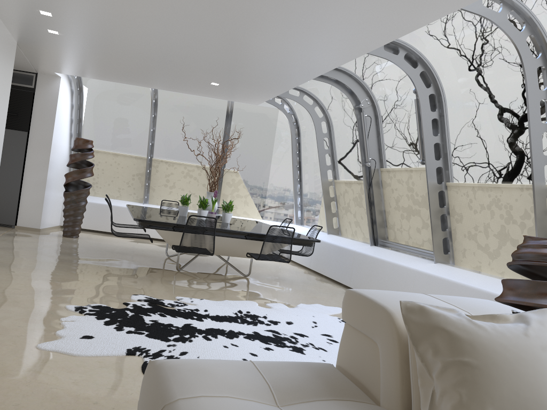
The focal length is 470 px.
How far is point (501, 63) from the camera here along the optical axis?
4.78 metres

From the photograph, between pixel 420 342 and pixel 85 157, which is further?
pixel 85 157

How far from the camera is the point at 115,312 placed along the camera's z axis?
4261mm

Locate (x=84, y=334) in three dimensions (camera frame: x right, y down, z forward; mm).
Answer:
(-1420, 978, 3562)

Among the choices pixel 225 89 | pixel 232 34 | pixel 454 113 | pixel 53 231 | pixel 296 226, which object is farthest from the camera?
pixel 296 226

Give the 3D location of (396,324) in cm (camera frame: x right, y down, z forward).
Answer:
(50, 49, 194)

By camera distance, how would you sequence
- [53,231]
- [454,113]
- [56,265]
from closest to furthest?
1. [454,113]
2. [56,265]
3. [53,231]

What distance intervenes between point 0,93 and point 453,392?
6.56m

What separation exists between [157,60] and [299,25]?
2786 millimetres

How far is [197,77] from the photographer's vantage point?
725 centimetres

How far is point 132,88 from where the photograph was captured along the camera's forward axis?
31.5 ft

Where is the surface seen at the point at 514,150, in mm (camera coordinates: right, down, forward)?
(2477, -557, 4865)

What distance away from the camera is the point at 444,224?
19.7 feet

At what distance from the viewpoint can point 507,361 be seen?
157 centimetres

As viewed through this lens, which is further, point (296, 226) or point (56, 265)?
point (296, 226)

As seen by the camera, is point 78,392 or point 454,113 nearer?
point 78,392

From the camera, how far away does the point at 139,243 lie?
9247 mm

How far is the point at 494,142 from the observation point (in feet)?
16.7

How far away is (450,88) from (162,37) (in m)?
3.41

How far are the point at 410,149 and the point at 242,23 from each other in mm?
3044

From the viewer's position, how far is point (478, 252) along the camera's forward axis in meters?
5.50

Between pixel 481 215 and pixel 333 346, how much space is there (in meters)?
2.45

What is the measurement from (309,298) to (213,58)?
3344 millimetres
